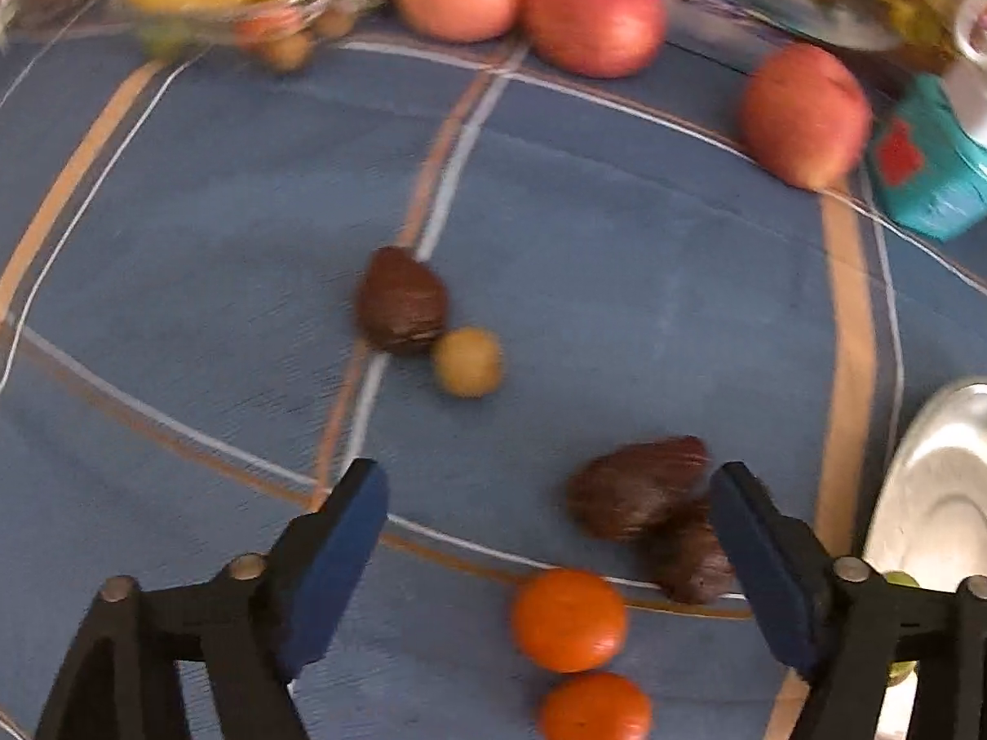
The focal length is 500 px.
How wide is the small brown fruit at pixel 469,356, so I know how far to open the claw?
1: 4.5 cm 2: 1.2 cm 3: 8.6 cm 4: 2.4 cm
4
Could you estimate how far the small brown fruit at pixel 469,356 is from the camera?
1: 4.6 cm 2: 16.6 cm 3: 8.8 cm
2
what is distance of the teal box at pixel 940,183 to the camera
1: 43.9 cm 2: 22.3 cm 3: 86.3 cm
2
